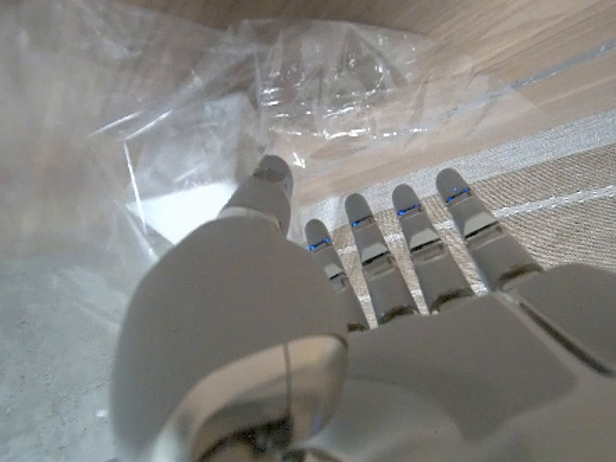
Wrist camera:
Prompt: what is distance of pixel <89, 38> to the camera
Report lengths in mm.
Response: 108 mm

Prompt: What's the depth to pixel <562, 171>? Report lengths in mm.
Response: 381 mm

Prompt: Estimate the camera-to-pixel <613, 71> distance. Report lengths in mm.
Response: 219 mm

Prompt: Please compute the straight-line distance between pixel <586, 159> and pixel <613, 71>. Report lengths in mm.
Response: 189 mm

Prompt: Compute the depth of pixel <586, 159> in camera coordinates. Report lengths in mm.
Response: 363 mm

